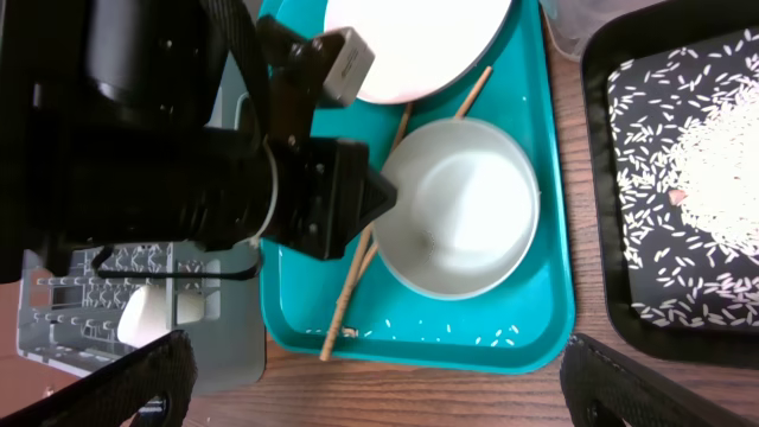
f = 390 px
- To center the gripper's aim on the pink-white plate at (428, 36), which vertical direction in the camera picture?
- Nudge it up.
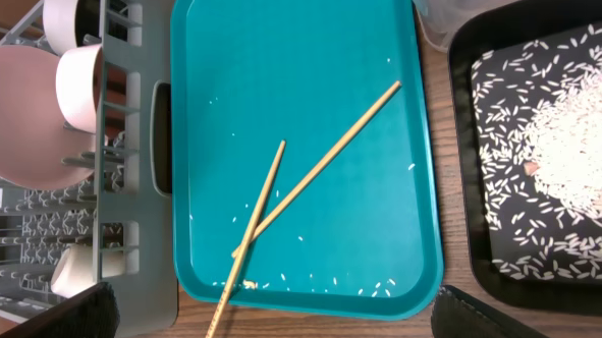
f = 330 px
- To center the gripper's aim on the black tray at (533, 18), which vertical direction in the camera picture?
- Nudge it up.
